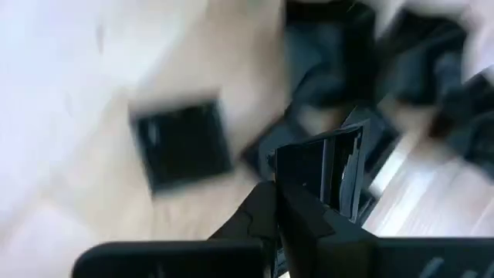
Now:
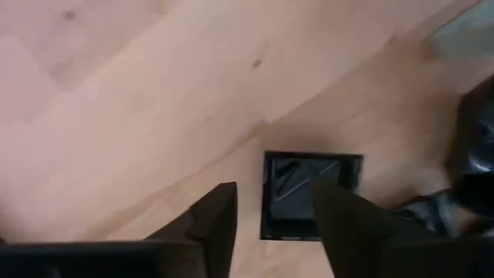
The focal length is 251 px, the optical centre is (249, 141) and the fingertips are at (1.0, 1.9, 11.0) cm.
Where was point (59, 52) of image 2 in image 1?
out of view
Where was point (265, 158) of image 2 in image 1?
[139, 122]
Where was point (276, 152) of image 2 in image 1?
[146, 113]
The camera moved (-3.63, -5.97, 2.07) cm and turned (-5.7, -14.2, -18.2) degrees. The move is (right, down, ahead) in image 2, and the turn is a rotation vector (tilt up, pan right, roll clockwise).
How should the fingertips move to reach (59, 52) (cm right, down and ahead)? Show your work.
In image 1: out of view, so can't triangulate
Estimated depth: about 15.6 cm
Right of the camera: about -12.0 cm
Down from the camera: about -5.6 cm
From the fingertips = (right, down, depth) - fingertips = (-12.0, -5.6, 15.6) - (1.0, 1.9, 11.0) = (-13.0, -7.5, 4.6) cm
If I closed now, would that point be between the fingertips? no
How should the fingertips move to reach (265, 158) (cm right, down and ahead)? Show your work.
In image 1: (139, 122)
Lens distortion: small
Corrected for the turn = (139, 122) rotated by (5.7, 14.2, 18.2) degrees = (219, 77)
Shift in y = 77 - 158 = -81 px
Pixels from centre = 77 - 141 = -64 px
Depth = (focal length * move down - pixels from centre * move ahead) / shift = (251 * (-5.97) - (-64) * 2.07) / (-81) = (-1498.47 - (-132.48)) / (-81) = -1365.99 / (-81) = 16.9 cm
Right of the camera = (x - centre x) * depth / focal length = (265 - 249) * 16.9 / 251 = 1.1 cm
Down from the camera = (y - centre y) * depth / focal length = (158 - 141) * 16.9 / 251 = 1.1 cm
From the fingertips = (right, down, depth) - fingertips = (1.1, 1.1, 16.9) - (1.0, 1.9, 11.0) = (0.1, -0.8, 5.9) cm
If I closed now, would that point be between the fingertips? no
